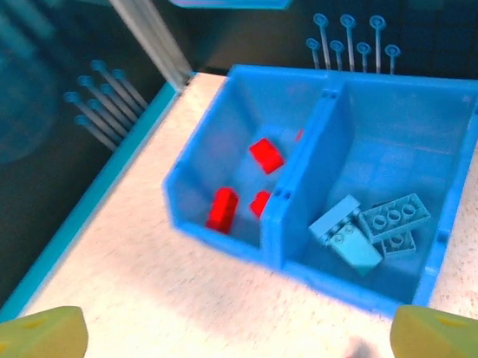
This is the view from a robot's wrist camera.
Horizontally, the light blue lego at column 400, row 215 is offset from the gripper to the right.
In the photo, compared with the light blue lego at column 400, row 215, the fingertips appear lower.
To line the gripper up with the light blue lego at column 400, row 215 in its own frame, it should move 18 cm right and 10 cm down.
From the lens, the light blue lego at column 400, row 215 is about 36 cm away.
